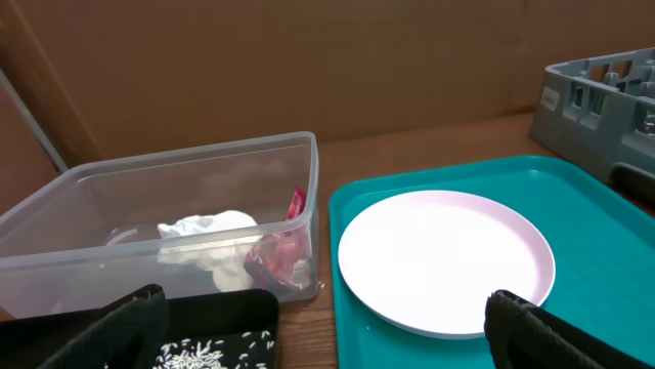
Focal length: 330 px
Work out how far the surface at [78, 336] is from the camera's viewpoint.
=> 6.3 cm.
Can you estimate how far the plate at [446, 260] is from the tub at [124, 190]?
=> 39.9 cm.
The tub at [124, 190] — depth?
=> 42.8 cm.
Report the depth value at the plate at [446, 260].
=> 31.5 cm.
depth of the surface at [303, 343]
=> 27.1 cm.
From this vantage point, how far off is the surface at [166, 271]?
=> 27.0 cm.
